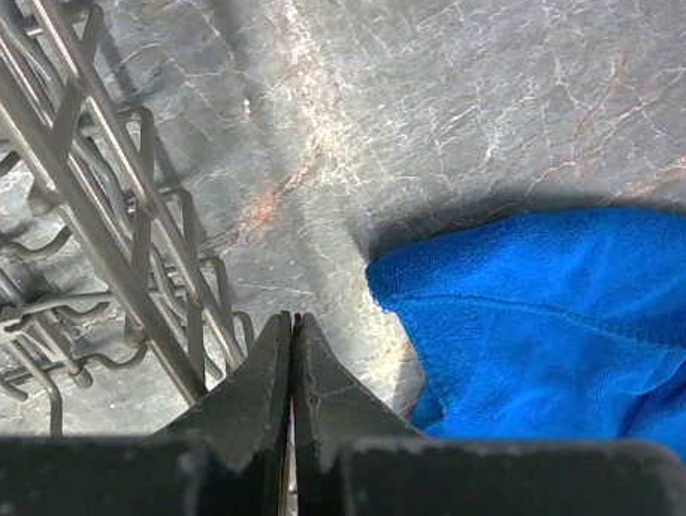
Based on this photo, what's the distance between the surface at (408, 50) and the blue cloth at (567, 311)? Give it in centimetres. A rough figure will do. 13
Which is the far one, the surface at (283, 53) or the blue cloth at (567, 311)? blue cloth at (567, 311)
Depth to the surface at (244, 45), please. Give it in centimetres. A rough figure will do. 16
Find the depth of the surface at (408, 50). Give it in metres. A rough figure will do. 0.17
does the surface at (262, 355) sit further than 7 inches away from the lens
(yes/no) No.
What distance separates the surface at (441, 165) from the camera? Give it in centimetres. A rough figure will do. 20
